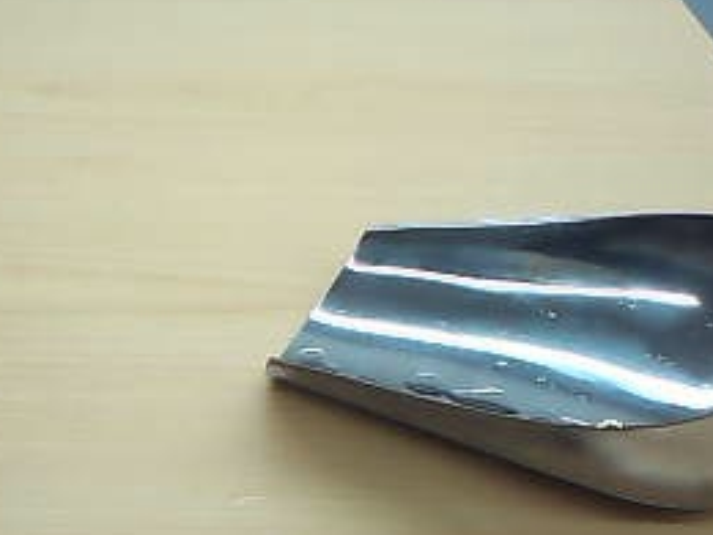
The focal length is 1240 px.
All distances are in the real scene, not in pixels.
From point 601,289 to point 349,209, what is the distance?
13.0cm

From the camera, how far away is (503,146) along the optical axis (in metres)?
0.556

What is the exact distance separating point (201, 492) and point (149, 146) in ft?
0.750

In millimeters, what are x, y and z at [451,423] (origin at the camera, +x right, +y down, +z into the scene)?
(26, 44, 356)

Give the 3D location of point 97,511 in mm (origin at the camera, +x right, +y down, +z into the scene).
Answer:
(-71, 67, 345)

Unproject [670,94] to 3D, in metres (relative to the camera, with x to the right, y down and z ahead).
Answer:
(0.153, -0.085, 0.615)

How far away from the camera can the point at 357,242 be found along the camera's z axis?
433mm

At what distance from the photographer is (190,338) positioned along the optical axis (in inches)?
16.49

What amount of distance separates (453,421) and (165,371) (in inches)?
3.96

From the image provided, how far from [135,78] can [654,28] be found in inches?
11.36

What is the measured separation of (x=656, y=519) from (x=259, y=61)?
357mm

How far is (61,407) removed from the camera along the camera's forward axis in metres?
0.384

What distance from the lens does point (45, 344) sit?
1.353ft

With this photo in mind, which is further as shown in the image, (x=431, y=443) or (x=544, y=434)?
(x=431, y=443)

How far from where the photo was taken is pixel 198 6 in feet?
2.310

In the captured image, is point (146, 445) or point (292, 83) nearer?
point (146, 445)

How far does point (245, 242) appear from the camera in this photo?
1.559 ft

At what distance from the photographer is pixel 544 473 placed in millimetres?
351

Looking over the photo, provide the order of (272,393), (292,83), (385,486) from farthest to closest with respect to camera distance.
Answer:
(292,83)
(272,393)
(385,486)

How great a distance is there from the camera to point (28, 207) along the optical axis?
1.617 feet

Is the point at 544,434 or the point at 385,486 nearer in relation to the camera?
the point at 544,434

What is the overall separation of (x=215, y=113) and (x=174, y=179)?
70 millimetres

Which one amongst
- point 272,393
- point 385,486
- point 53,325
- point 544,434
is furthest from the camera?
point 53,325
